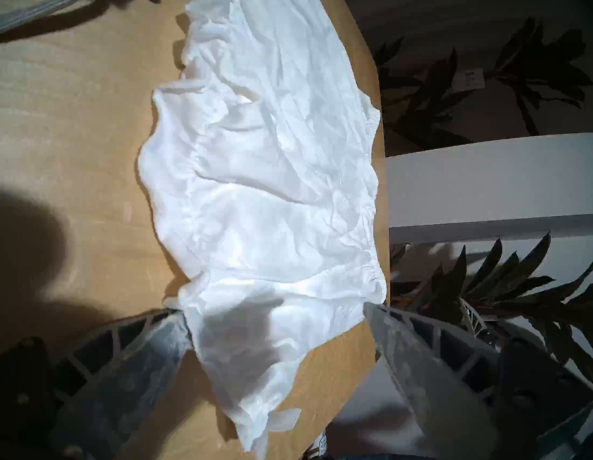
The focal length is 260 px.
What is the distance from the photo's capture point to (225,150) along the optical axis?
0.384ft

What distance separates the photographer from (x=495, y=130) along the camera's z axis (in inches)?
37.18

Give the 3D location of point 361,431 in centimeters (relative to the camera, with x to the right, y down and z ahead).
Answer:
(35.0, 104.9, 125.1)

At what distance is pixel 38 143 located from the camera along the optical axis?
0.212 feet

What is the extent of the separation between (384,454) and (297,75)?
989mm

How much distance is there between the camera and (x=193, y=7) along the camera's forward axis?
10.7 centimetres

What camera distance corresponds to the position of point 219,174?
0.402 ft

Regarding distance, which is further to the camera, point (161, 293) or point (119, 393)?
point (161, 293)

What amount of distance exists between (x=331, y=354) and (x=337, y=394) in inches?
1.99

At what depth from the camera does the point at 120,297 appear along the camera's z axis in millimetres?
87

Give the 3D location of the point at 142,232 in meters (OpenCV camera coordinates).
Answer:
(-0.060, 0.001, 0.097)

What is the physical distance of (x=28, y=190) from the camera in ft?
0.206

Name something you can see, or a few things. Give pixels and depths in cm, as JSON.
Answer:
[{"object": "white shorts", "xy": [267, 155], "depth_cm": 13.5}]

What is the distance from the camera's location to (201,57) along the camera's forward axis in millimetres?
112

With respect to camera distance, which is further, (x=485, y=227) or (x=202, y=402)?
(x=485, y=227)

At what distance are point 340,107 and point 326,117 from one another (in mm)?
48

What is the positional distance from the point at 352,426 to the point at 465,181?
1329 mm

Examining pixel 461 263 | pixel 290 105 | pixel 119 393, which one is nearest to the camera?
pixel 119 393
